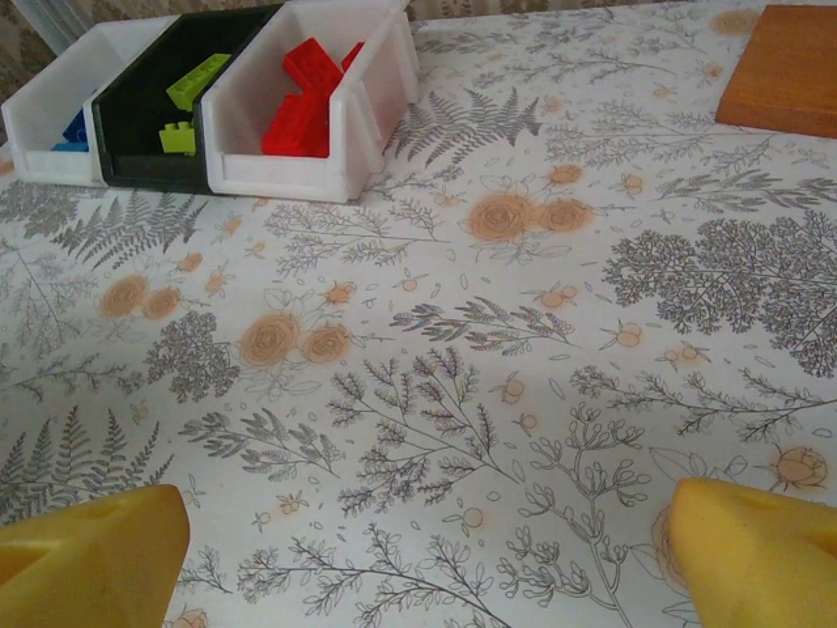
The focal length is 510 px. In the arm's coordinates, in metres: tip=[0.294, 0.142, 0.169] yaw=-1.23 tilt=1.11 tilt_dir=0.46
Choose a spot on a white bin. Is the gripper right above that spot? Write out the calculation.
White bin: at (239, 105)
Where the gripper would land: (515, 617)
Error right in the picture ≈ -0.164 m
Error up in the picture ≈ 0.342 m
Picture right, in the arm's axes = (cos(yaw), sin(yaw)) = (cos(-1.23), sin(-1.23)) = (0.334, -0.942)
Picture up, in the arm's axes = (-sin(yaw), cos(yaw)) = (0.942, 0.334)
Move = error right × picture right + error up × picture up = -0.164 × (0.334, -0.942) + 0.342 × (0.942, 0.334) = (0.267, 0.269) m
Target = tip + move = (0.294, 0.142) + (0.267, 0.269) = (0.561, 0.411) m
Distance to move = √(0.267² + 0.269²) = 0.379 m
Lined up (within 0.02 m)? 0.379 ≥ 0.02, so no
